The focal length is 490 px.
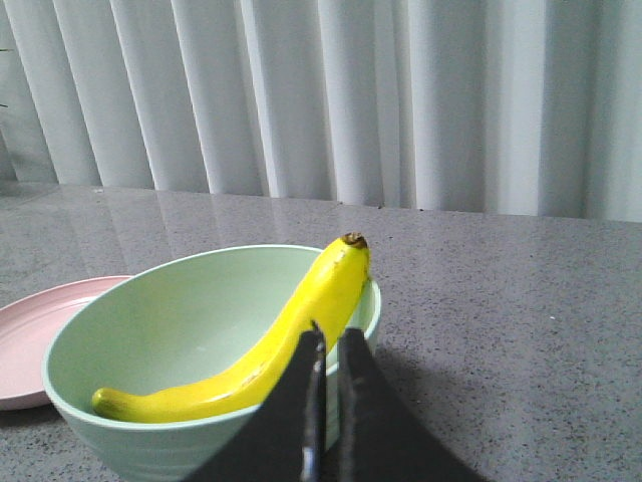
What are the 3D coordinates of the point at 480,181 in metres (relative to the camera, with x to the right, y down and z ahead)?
(0.220, -0.069, 0.693)

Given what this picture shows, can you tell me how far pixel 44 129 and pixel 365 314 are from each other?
41.08 inches

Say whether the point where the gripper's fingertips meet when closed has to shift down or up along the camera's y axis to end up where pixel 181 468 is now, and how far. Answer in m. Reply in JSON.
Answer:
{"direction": "down", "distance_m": 0.075}

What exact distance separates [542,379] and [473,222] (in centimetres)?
32.2

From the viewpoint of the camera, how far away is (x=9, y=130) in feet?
3.806

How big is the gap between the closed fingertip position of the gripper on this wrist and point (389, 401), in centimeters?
3.7

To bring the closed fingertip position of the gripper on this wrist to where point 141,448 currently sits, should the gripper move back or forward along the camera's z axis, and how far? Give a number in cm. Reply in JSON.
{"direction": "forward", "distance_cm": 10.1}

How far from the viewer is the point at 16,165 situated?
1.203 meters

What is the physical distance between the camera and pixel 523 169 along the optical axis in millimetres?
641

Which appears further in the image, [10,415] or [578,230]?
[578,230]

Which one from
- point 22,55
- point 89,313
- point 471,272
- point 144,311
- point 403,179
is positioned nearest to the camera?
point 89,313

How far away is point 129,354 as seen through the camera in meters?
0.339

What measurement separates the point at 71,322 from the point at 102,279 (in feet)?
0.806

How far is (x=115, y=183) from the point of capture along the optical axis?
105.4cm

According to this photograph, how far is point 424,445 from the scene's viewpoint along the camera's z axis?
70mm

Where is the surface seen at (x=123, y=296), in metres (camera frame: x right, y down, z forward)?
(-0.144, 0.047, 0.354)

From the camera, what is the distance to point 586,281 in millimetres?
477

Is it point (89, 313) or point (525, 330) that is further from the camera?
point (525, 330)

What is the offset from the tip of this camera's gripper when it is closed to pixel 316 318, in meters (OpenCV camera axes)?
(-0.006, 0.023, 0.187)

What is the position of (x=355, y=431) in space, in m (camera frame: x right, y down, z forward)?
(0.005, 0.030, 0.074)

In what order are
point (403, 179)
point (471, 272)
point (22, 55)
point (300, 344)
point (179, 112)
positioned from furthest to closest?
point (22, 55), point (179, 112), point (403, 179), point (471, 272), point (300, 344)

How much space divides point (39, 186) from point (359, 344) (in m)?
1.260

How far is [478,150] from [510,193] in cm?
7.2

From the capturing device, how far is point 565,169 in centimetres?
62.6

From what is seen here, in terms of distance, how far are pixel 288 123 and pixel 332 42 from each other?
153 mm

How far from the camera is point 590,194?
63.8 cm

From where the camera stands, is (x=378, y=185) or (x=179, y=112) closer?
(x=378, y=185)
